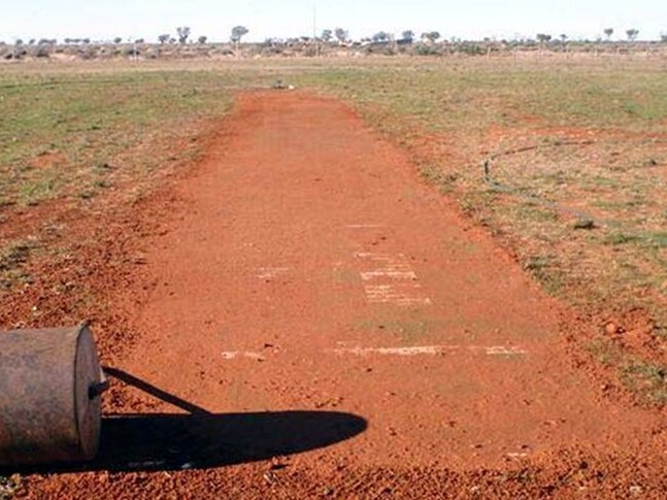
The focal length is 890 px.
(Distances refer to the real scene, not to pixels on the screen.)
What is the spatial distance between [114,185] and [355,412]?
10446 mm

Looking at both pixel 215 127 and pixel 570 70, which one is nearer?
pixel 215 127

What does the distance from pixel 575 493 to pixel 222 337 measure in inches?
137

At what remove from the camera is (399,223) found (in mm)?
11929

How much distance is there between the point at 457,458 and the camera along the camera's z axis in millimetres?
5532

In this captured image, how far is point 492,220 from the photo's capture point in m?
12.3

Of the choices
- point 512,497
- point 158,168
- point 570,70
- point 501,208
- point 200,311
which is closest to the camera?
point 512,497

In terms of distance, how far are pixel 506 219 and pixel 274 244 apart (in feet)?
11.4

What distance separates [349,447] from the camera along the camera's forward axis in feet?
18.6

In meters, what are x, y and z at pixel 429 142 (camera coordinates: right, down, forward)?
(2.31, -2.58, 21.43)

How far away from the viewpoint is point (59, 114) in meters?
30.4

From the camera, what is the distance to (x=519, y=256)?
10277 millimetres

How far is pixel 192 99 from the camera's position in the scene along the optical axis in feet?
123

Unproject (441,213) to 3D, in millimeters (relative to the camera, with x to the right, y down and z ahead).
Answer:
(1535, -512, 12635)

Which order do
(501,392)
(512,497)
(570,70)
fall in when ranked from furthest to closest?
(570,70) > (501,392) > (512,497)

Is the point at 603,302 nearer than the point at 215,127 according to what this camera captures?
Yes

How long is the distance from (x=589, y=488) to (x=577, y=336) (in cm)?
263

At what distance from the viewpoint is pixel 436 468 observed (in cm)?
540

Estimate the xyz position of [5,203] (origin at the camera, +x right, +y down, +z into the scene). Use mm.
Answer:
(-5086, -720, 13711)

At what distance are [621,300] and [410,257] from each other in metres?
2.44

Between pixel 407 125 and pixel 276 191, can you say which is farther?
pixel 407 125

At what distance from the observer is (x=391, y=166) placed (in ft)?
56.7

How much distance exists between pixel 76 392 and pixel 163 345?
7.62 feet
